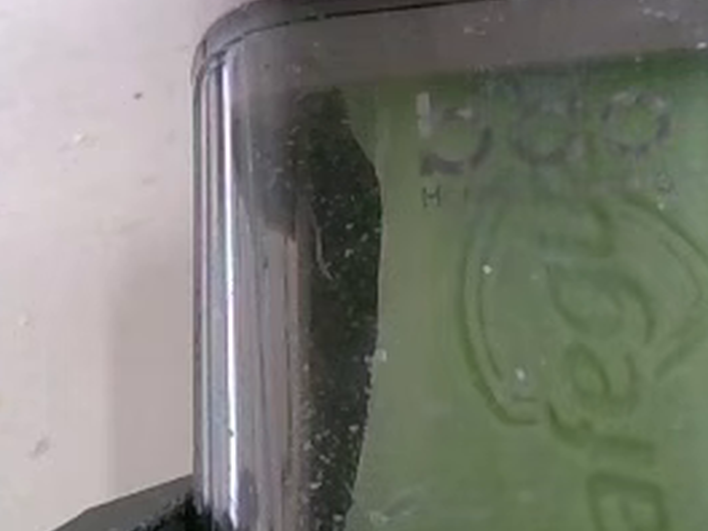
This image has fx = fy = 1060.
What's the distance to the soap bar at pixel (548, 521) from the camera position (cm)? 7.8 cm
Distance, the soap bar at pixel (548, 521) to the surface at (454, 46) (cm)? 4.0 cm
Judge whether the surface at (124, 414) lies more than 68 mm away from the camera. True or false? true
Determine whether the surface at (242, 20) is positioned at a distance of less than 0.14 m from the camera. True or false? true
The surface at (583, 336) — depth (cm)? 8.1 cm
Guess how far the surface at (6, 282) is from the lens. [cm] 18.7 cm
